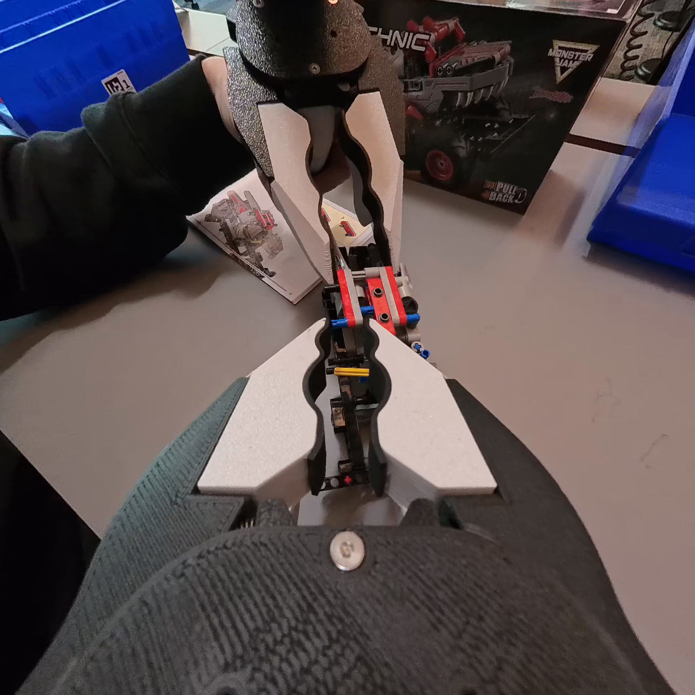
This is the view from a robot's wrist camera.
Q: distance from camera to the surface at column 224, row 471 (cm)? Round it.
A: roughly 7 cm
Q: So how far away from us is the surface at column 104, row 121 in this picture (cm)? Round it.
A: roughly 22 cm
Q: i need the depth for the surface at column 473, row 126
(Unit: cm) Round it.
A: roughly 27 cm
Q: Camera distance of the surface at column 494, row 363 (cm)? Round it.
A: roughly 24 cm
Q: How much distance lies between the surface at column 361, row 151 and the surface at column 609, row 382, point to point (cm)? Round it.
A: roughly 24 cm
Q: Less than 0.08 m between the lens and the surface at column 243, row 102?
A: no
